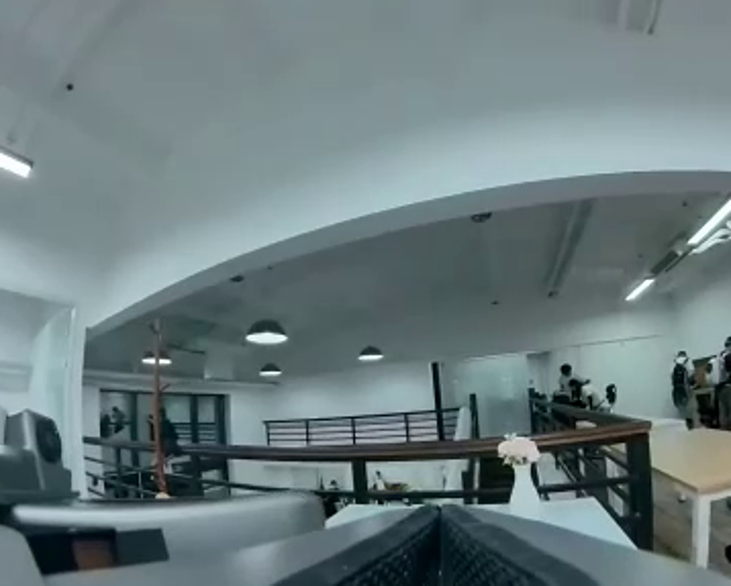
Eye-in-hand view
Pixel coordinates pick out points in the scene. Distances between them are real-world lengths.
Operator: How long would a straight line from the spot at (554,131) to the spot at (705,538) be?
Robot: Roughly 2.0 meters.
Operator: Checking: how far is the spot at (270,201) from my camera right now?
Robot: Roughly 2.0 meters.
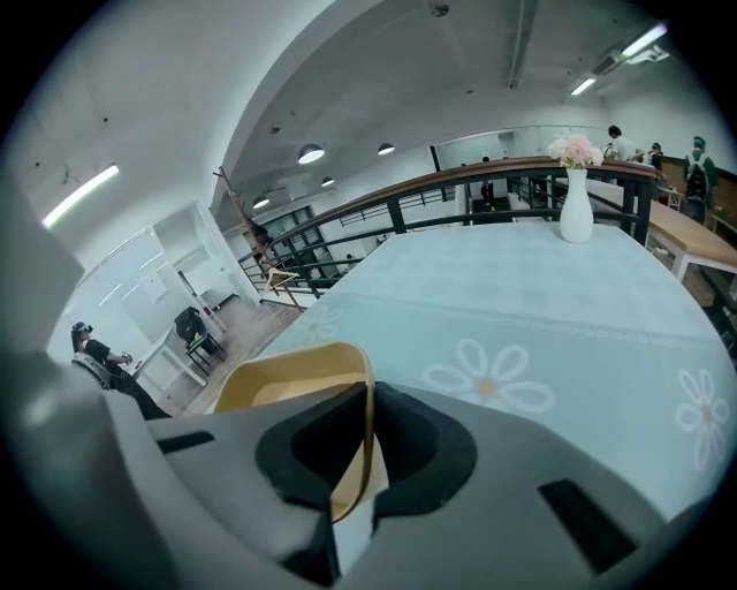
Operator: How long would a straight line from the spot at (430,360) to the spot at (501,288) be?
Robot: Roughly 0.2 meters.
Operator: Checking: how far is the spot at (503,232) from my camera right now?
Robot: Roughly 0.5 meters.
